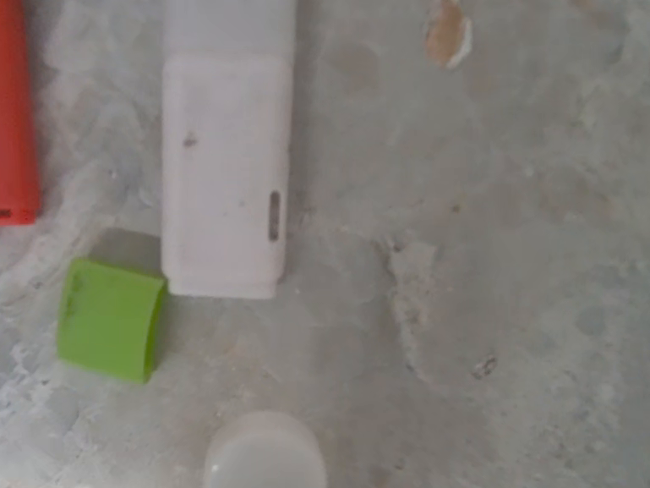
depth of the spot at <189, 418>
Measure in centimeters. 10.8
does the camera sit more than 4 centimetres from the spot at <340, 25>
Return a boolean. True
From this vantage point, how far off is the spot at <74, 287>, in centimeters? 9.9
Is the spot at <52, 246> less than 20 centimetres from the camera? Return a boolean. True
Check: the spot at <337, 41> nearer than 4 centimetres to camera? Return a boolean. False
